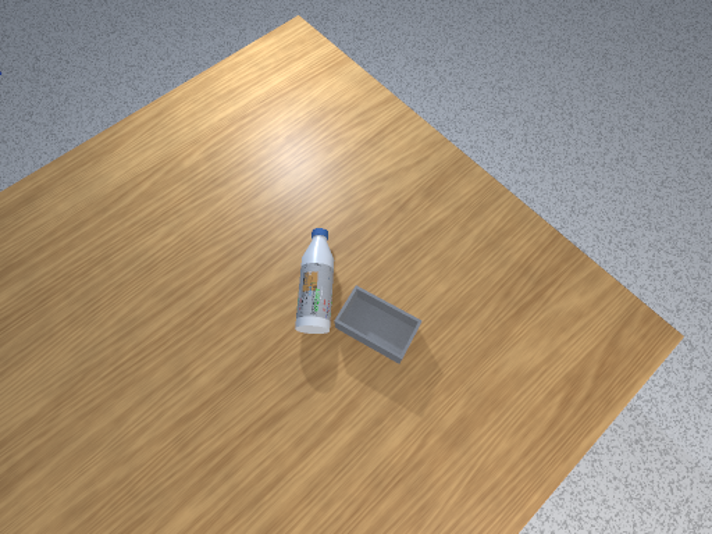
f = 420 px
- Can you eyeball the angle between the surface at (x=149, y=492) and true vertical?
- 90 deg
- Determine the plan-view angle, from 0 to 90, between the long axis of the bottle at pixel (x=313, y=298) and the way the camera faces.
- 3 deg
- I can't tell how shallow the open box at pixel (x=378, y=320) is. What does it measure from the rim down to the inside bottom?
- 4.2 centimeters
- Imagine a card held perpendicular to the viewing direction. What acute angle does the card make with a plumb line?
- 68 deg
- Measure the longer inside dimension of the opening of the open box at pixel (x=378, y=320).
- 11.4 centimeters
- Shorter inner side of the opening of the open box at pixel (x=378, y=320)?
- 6.1 centimeters
